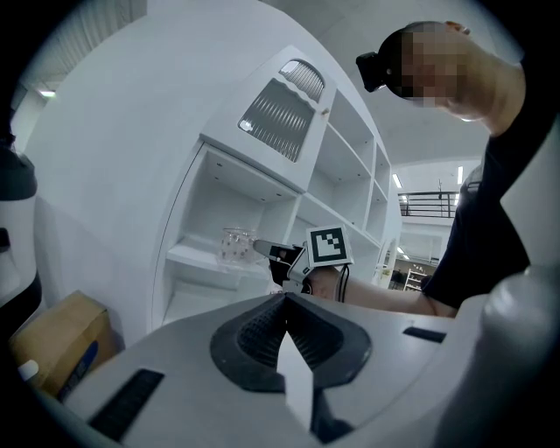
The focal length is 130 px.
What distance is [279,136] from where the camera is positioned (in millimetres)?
312

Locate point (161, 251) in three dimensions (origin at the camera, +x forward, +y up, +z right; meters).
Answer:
(0.211, -0.055, -0.245)

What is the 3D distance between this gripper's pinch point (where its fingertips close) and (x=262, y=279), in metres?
0.251

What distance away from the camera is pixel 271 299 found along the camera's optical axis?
94 millimetres

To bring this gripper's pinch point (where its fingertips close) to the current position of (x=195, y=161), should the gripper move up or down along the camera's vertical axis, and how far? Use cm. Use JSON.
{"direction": "up", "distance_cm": 18.7}

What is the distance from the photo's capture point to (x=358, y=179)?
0.662 meters

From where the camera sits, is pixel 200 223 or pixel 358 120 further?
pixel 358 120

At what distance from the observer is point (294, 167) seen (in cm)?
33.7

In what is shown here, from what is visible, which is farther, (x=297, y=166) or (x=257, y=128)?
(x=297, y=166)

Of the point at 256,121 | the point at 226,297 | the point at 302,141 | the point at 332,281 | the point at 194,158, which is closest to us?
the point at 332,281

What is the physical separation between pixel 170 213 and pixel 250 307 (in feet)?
0.844

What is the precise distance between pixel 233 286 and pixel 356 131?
109.5 cm

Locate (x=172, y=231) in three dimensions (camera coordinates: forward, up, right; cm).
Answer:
(22.9, -1.4, -22.8)

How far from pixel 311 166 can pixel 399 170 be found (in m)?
5.576

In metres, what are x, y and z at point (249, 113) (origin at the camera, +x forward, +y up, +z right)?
(0.267, 0.280, -0.080)

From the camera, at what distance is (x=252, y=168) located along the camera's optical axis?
0.297 meters

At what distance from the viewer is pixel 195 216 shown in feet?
1.419

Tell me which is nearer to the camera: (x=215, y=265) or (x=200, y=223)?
(x=215, y=265)

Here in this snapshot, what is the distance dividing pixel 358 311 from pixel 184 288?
574 millimetres

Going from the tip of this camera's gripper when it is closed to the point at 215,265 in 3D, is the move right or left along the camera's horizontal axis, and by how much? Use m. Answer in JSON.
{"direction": "left", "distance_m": 0.156}

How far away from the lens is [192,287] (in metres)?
0.427

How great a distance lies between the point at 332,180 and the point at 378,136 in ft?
4.276

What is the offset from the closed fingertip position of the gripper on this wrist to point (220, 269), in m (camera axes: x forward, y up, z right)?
(0.165, -0.049, -0.146)

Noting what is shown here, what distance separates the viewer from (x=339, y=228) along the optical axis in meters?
0.205

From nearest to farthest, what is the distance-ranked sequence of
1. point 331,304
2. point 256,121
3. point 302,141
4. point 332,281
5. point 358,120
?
point 331,304
point 332,281
point 256,121
point 302,141
point 358,120

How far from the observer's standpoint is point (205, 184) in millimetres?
433

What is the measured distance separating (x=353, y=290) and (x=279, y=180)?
292 mm
